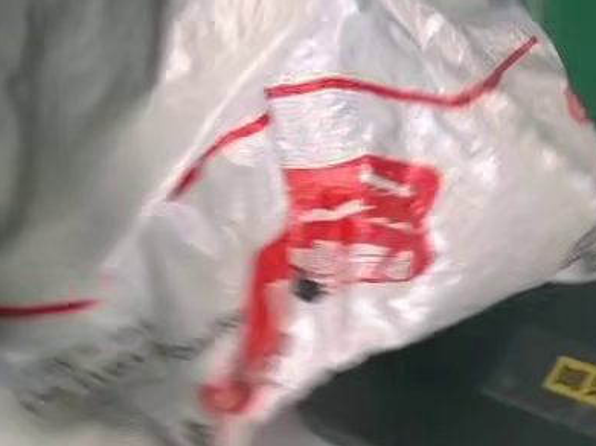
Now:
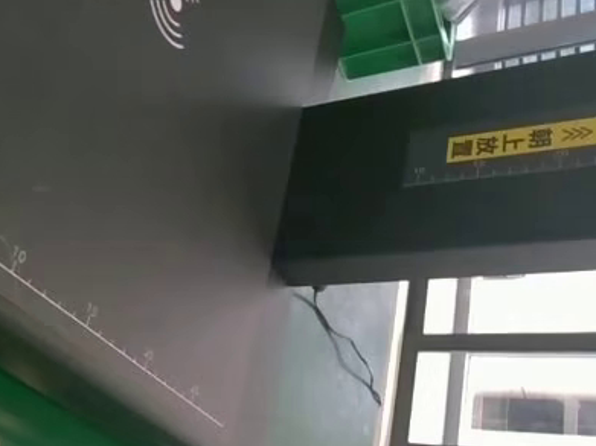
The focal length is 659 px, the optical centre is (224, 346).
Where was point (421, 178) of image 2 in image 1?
[504, 392]
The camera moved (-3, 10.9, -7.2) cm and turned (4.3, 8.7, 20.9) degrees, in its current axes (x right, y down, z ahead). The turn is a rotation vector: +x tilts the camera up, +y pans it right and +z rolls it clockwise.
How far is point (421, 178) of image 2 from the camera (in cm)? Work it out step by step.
Same point in image 1: (504, 392)
Lens distortion: small
Without the rotation = (504, 392) rotated by (-4.3, -8.7, -20.9) degrees = (401, 357)
Parallax in y = 357 - 178 = 179 px
Pixels from centre = 357 - 346 = 11 px
Depth = (focal length * move down - pixels from centre * move ahead) / parallax = (659 * 10.9 - 11 * (-7.2)) / 179 = (7183.1 - (-79.2)) / 179 = 7262.3 / 179 = 40.6 cm
